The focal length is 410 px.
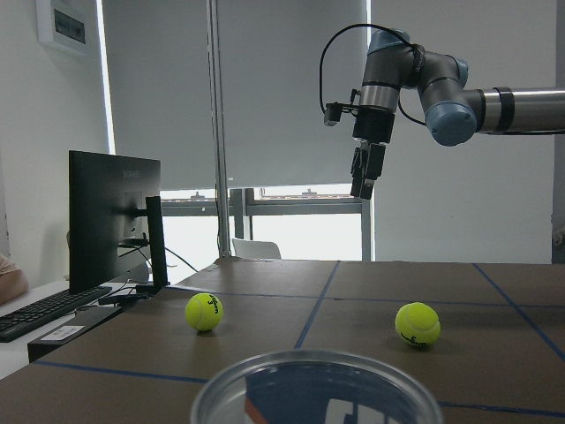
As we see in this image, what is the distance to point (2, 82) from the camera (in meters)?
1.970

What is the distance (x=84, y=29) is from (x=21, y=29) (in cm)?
43.5

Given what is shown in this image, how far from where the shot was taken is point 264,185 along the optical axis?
2631 mm

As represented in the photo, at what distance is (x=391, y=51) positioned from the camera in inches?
29.51

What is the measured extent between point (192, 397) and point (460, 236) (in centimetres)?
210.9

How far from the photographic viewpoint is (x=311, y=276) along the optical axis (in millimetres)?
1122

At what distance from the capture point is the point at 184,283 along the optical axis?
107.7cm

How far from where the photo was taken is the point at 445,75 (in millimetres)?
754

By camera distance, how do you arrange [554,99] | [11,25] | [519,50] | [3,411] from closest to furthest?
[3,411], [554,99], [11,25], [519,50]

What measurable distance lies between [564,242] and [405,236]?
85.8 cm

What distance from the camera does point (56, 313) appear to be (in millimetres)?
1152

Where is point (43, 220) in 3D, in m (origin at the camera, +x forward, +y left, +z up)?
(2.208, 1.289, -0.036)

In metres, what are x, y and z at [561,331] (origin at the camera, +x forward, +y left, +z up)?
(0.697, -0.478, -0.202)

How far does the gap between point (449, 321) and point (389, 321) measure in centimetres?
11.0

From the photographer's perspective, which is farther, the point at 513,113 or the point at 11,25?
the point at 11,25

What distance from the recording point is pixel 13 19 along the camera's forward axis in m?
2.035

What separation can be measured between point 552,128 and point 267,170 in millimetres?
1977

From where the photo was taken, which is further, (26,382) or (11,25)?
(11,25)

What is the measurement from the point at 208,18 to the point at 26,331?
1054 millimetres

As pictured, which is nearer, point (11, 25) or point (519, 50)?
point (11, 25)

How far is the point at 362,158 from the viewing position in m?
0.791

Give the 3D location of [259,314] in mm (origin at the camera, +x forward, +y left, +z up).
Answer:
(830, 48, -205)

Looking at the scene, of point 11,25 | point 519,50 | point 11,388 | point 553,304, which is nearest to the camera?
point 11,388
